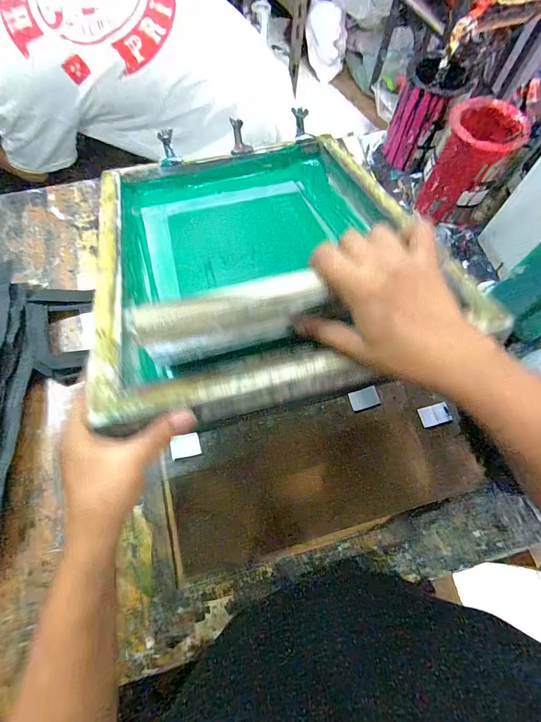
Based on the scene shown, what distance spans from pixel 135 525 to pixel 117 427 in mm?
207

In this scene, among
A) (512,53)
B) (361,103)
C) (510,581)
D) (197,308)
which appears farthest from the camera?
(361,103)

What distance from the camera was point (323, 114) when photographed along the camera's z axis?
2.224 meters

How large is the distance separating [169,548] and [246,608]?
113 mm

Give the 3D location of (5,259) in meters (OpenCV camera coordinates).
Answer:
(-0.430, -0.165, 0.599)

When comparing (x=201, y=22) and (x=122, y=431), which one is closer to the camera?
(x=122, y=431)

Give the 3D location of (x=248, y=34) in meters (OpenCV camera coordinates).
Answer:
(-0.043, -0.635, 0.716)

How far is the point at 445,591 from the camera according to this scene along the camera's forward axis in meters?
0.436

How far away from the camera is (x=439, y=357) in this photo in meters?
0.267

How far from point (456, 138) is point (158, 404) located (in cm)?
54.2

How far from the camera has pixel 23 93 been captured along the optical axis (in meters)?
0.631

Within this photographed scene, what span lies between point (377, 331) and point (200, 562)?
359 millimetres

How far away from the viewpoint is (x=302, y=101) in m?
2.199

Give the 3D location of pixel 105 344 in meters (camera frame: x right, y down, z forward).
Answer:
(-0.164, -0.016, 0.369)

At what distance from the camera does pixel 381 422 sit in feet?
1.690

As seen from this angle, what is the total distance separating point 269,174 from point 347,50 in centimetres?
200.0

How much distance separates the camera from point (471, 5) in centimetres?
127.5

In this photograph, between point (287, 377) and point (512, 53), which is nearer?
point (287, 377)

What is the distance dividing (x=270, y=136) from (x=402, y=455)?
2.250ft

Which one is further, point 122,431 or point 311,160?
point 311,160

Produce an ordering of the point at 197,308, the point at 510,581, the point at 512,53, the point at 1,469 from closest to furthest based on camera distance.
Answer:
the point at 197,308 → the point at 1,469 → the point at 510,581 → the point at 512,53

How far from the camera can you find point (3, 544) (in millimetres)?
444

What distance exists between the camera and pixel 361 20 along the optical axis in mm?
1872
